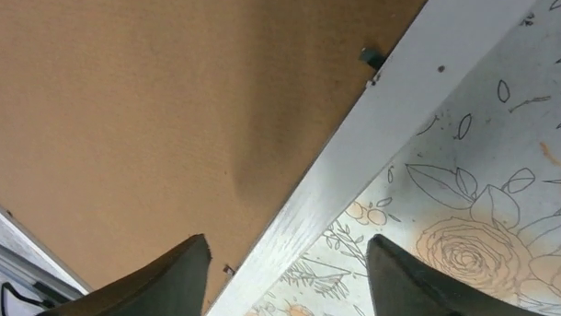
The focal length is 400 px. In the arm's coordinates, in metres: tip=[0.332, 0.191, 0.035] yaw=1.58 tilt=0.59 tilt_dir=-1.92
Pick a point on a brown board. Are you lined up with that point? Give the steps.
Brown board: pixel (137, 94)
Where the gripper would land: (306, 218)
Gap right in the image ≈ -0.085 m
Gap up in the image ≈ 0.035 m
Image right, in the arm's axes = (cos(yaw), sin(yaw)) = (cos(1.58), sin(1.58)) = (-0.009, 1.000)
Image up, in the arm's axes = (-sin(yaw), cos(yaw)) = (-1.000, -0.009)
Move = gap right × image right + gap up × image up = -0.085 × (-0.009, 1.000) + 0.035 × (-1.000, -0.009) = (-0.034, -0.085) m
New position = tip + move = (0.332, 0.191) + (-0.034, -0.085) = (0.298, 0.106) m
Length of the move = √((-0.034)² + (-0.085)²) = 0.092 m
Lined up (within 0.02 m)? 0.092 ≥ 0.02, so no
